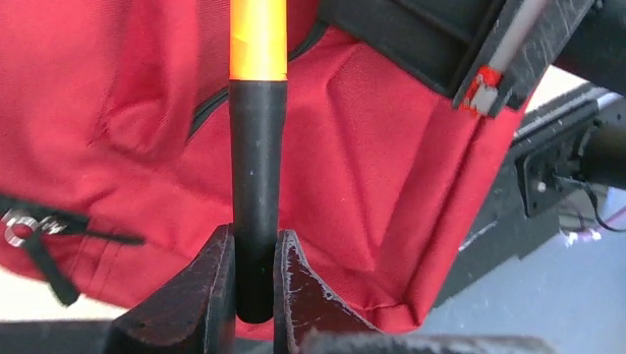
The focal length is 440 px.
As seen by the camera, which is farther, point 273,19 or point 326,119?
point 326,119

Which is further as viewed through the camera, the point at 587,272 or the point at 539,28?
the point at 587,272

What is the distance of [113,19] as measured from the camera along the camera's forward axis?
198 mm

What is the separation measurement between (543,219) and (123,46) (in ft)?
1.455

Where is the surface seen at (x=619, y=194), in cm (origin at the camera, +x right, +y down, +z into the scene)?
(35.9, 2.0, 54.0)

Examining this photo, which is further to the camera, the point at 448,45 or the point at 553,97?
the point at 553,97

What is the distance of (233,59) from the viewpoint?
0.114 m

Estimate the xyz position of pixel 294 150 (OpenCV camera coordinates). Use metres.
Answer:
(-0.010, -0.015, 0.237)

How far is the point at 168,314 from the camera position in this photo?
74mm

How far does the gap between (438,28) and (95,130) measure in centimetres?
16.2

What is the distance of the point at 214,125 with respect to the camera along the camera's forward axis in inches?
8.41

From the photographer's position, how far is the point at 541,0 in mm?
144

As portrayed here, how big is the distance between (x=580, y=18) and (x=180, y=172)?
0.178 m

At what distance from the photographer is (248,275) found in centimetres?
9.8

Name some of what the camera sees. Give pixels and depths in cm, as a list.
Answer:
- orange-capped marker [259, 161]: 11.9 cm

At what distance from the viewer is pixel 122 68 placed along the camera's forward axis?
7.84 inches

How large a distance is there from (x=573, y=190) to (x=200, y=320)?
1.666ft

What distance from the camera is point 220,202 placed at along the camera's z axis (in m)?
0.239
